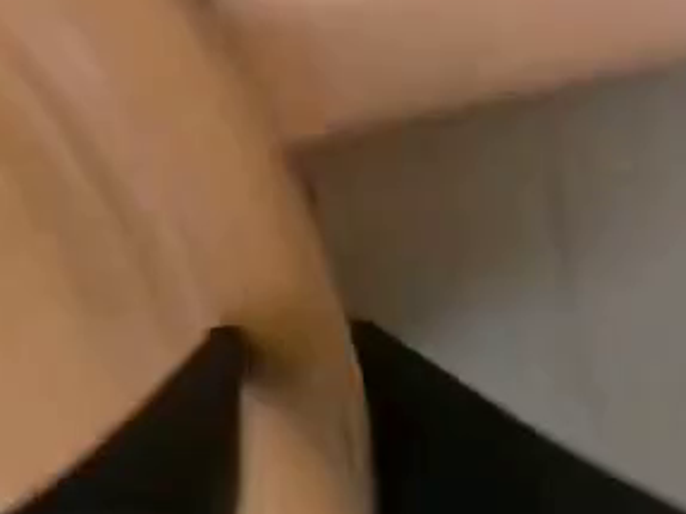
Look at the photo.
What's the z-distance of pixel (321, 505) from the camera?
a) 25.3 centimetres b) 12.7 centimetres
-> b
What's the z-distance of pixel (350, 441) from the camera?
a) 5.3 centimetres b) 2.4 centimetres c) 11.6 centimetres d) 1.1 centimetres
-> c
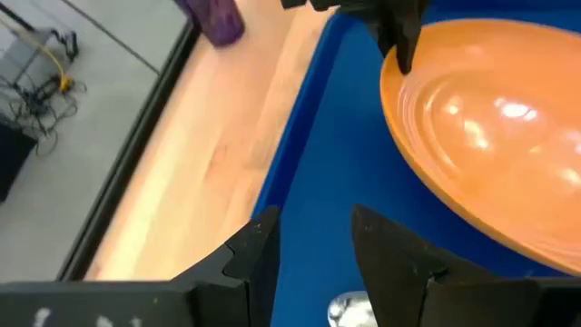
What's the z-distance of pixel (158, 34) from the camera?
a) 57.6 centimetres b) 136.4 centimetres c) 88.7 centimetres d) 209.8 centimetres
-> d
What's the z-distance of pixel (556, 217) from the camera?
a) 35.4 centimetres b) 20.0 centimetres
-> b
